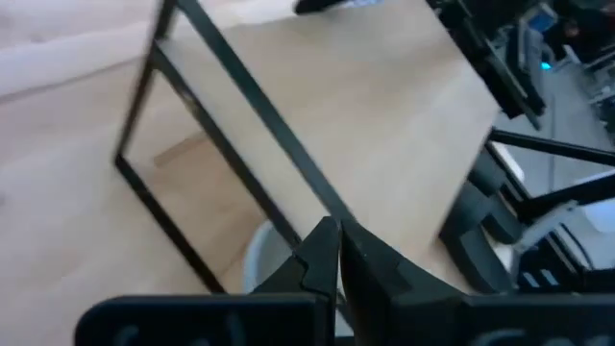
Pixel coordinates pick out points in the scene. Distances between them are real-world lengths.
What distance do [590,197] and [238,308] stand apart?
29.96 inches

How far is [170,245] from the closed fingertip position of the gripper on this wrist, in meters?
0.206

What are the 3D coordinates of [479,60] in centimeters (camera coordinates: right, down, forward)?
(30.4, -20.8, 55.3)

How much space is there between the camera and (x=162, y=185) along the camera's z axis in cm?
27.8

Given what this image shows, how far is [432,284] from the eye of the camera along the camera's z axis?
6.2 cm

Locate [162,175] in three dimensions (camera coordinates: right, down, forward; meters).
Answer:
(-0.133, -0.001, 0.280)

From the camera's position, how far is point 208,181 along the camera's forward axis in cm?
29.9

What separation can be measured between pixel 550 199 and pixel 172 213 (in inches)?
27.30

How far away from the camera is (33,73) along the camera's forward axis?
9.98 inches

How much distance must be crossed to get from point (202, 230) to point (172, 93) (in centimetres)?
14.1

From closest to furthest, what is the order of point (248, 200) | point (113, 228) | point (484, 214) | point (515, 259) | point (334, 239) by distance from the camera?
point (334, 239), point (113, 228), point (248, 200), point (484, 214), point (515, 259)

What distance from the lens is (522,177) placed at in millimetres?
721

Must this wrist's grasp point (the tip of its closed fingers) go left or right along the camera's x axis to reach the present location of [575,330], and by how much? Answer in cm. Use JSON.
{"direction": "right", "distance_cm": 2.1}

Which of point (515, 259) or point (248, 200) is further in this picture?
point (515, 259)

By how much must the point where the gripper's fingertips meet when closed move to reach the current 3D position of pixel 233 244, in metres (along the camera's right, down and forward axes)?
(-0.082, 0.044, 0.181)

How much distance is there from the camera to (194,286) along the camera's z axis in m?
0.262

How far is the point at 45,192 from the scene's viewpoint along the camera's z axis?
23.0cm

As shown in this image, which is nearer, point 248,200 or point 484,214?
point 248,200

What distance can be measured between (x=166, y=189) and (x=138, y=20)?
188 millimetres

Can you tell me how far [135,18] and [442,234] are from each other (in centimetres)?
48.2

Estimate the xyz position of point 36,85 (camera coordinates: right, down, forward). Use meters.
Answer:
(-0.224, -0.075, 0.251)

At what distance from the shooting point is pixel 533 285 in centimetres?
71.0

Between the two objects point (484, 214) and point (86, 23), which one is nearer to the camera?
point (86, 23)

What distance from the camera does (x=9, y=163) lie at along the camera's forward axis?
0.735 feet

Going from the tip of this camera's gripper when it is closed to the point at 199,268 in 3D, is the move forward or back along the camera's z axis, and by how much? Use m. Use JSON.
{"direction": "forward", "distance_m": 0.159}

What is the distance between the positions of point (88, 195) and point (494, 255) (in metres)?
0.539

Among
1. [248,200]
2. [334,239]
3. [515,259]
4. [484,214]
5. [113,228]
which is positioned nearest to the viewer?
[334,239]
